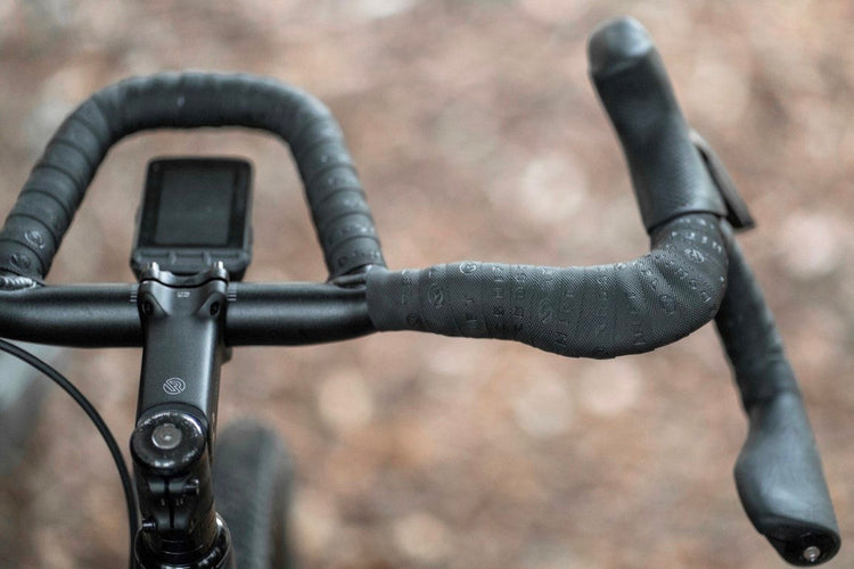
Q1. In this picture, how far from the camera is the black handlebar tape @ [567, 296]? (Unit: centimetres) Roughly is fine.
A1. 64cm

